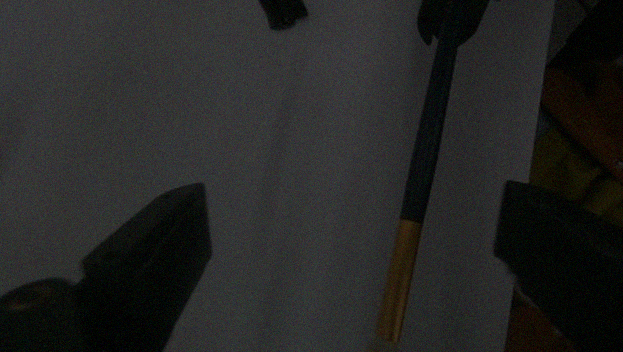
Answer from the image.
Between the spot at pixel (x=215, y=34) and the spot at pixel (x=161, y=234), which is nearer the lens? The spot at pixel (x=161, y=234)
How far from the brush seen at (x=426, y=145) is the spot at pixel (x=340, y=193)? Roughly 9.1cm
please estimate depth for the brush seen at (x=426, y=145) Roughly 10.6cm
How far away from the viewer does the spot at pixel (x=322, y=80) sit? Roughly 20.7cm
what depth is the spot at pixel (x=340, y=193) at Roughly 19.2cm
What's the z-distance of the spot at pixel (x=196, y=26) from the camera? Roughly 20.9cm
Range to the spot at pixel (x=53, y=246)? Roughly 17.6cm
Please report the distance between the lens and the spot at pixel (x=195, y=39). Roughly 20.7cm
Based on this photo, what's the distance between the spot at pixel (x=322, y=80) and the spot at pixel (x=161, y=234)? Roughly 15.8cm
